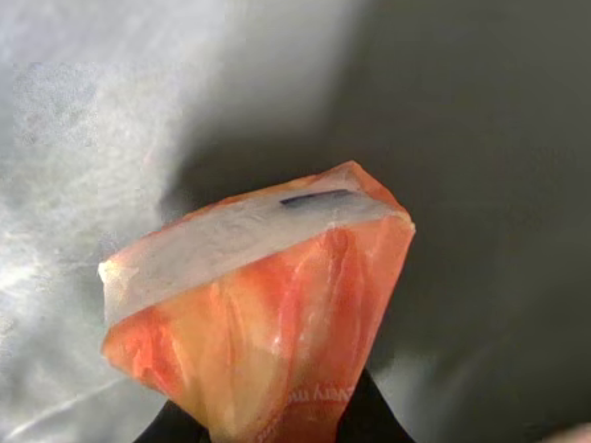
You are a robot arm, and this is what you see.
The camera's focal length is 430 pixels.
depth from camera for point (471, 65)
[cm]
8.4 cm
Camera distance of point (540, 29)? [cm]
8.3 cm
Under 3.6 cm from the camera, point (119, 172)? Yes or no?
No
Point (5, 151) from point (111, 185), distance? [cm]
2.1 cm
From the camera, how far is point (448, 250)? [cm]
10.2 cm
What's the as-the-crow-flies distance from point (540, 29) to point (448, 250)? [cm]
4.8 cm
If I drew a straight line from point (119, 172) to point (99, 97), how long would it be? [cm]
1.5 cm
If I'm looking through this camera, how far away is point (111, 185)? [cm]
8.5 cm
